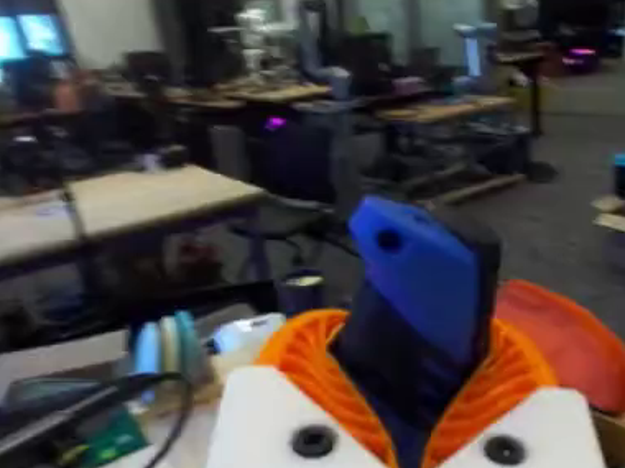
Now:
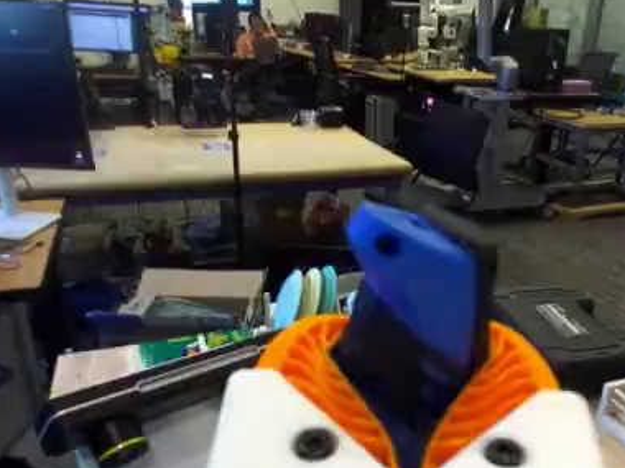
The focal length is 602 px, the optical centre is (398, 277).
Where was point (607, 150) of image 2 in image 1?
[453, 138]
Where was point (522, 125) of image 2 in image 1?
[368, 130]
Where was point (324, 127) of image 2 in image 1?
[170, 168]
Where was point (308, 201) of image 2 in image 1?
[167, 246]
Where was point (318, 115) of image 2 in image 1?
[160, 157]
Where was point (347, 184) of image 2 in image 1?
[205, 222]
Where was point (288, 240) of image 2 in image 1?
[157, 291]
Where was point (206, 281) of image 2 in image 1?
[65, 354]
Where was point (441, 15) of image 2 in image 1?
[265, 36]
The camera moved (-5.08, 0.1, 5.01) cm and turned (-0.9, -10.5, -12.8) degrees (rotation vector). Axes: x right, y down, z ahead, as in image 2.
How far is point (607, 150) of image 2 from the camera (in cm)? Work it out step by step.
In image 1: (453, 138)
Lens distortion: small
Corrected for the turn = (453, 138) rotated by (0.9, 10.5, 12.8) degrees = (599, 151)
Shift in x = 599 − 607 = -8 px, too small to triangulate
Depth ≈ 454.3 cm
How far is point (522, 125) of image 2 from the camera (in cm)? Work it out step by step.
In image 1: (368, 130)
Lens distortion: small
Corrected for the turn = (368, 130) rotated by (0.9, 10.5, 12.8) degrees = (513, 127)
Shift in x = 513 − 522 = -9 px, too small to triangulate
Depth ≈ 434.8 cm
